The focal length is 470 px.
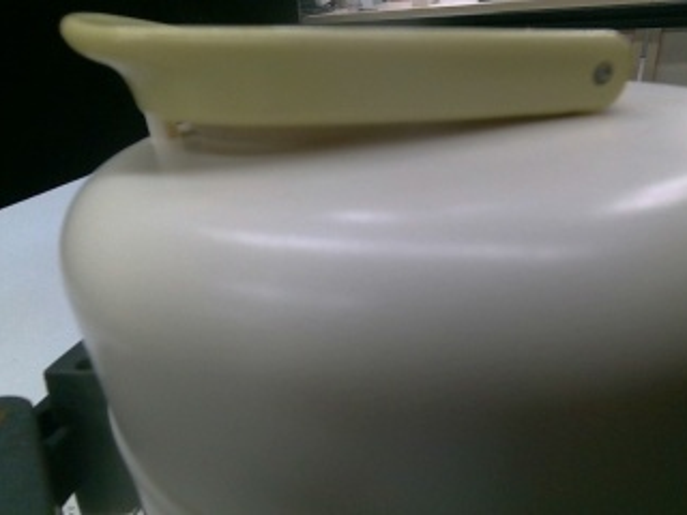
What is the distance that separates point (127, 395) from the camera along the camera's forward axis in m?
0.06

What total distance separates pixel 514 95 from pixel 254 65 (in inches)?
1.47

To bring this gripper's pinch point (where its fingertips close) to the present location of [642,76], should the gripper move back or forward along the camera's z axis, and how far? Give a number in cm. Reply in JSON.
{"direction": "forward", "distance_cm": 104.1}

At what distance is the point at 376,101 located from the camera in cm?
6.6

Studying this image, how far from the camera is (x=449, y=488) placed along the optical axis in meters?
0.05

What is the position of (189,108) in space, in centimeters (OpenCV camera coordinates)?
(-2.1, -2.1, 6.6)

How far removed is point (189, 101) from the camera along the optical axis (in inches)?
2.57

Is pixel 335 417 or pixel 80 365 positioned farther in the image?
pixel 80 365

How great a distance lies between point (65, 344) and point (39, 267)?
0.384ft

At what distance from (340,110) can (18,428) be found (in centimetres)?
6.1

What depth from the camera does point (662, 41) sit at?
1.10 m

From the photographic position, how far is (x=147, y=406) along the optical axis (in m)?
0.06

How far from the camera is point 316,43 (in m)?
0.06

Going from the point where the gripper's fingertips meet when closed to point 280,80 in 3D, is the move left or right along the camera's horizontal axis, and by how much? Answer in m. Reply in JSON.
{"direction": "left", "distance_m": 0.026}

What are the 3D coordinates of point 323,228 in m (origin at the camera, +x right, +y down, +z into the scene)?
(-0.002, -0.003, 0.055)

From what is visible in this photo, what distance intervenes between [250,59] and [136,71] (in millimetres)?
16

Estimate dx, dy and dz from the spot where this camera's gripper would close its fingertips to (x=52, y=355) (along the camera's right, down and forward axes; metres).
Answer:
(-0.174, 0.046, 0.151)

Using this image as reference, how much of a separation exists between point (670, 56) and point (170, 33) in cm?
141.9

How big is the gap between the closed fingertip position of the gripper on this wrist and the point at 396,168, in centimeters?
5.3

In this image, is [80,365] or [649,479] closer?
[649,479]

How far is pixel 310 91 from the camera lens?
0.210 ft

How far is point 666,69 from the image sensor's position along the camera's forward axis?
3.656 feet

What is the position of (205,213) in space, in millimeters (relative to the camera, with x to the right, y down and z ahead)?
(-17, -6, 60)
